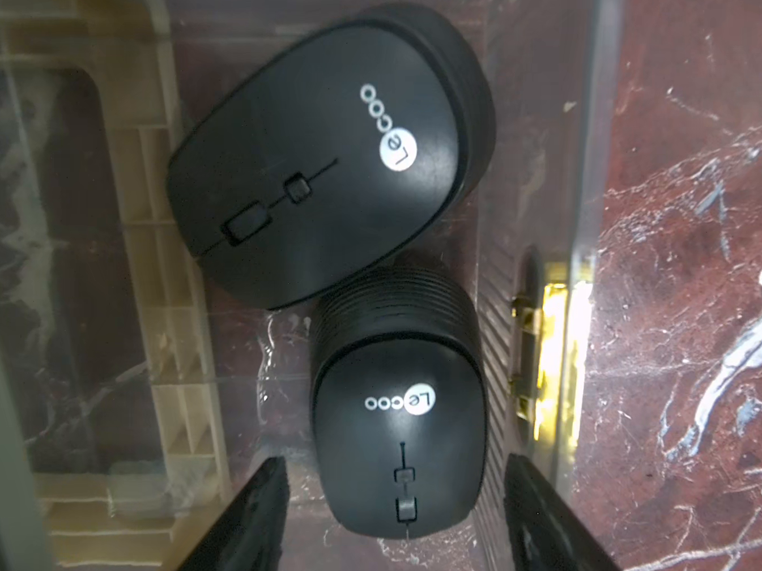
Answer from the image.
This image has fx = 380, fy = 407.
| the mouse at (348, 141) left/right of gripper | left |
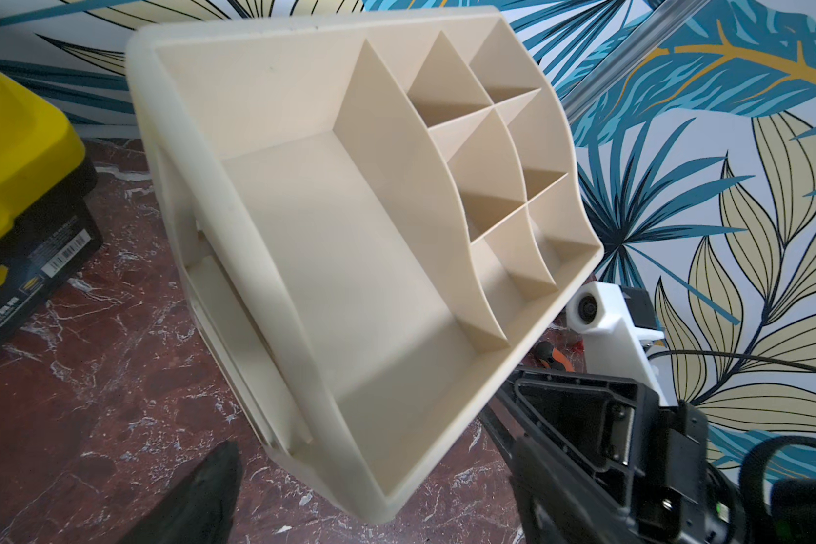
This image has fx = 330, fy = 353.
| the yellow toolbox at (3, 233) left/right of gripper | left |
